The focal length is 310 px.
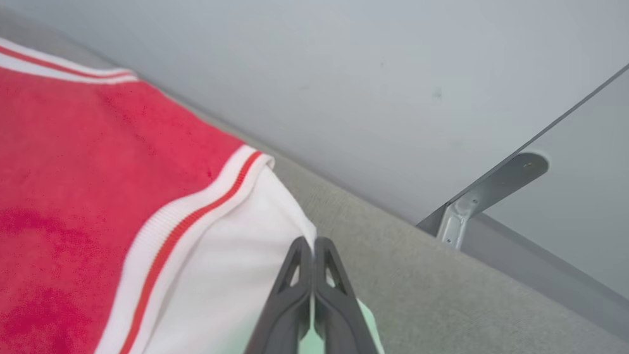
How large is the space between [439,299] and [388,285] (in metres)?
0.034

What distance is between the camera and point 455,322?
0.627ft

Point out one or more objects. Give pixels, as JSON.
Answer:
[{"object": "grey metal bracket", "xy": [487, 192]}]

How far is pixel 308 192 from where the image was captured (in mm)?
218

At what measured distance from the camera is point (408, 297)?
192 mm

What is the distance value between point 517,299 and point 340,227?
12.9 cm

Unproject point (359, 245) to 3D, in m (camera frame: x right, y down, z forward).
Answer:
(0.029, 0.044, 0.202)

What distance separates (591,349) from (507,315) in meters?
0.068

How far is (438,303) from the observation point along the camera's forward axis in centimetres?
19.5

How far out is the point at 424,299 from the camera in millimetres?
194

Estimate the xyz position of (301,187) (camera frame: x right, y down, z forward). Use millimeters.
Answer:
(-9, 8, 219)

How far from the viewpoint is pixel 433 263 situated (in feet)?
0.681

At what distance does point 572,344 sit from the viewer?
20.4cm

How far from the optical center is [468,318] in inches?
7.67
